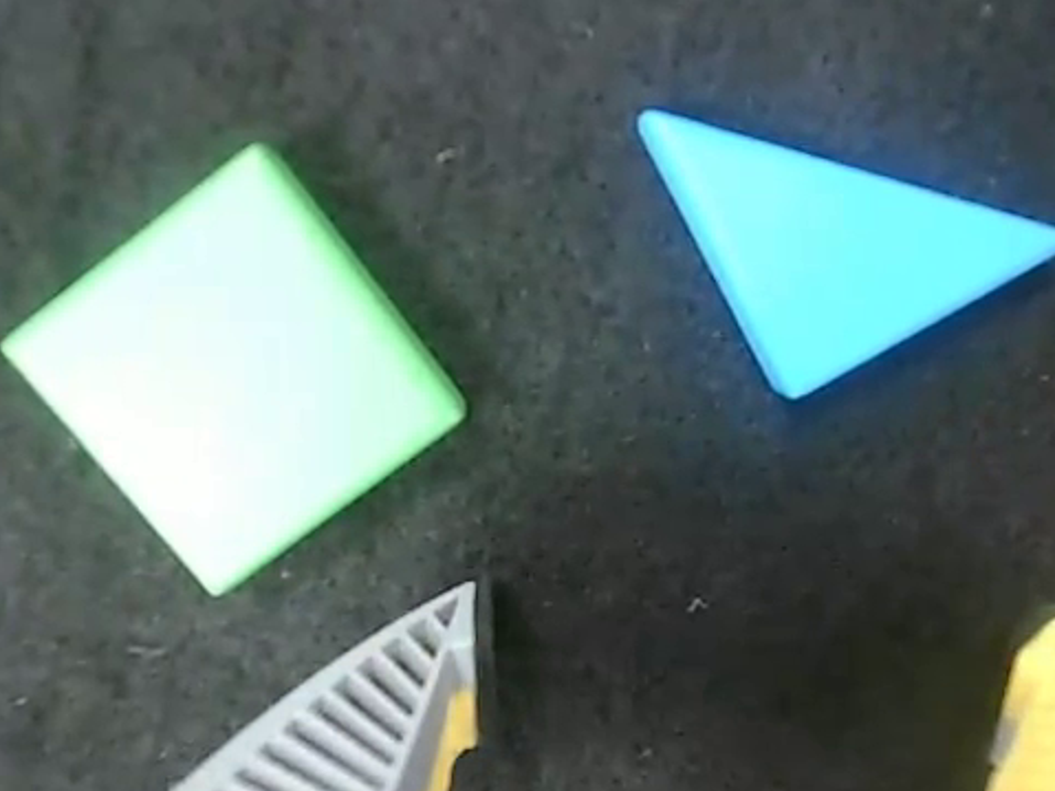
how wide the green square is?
36mm.
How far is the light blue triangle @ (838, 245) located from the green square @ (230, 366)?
65mm.
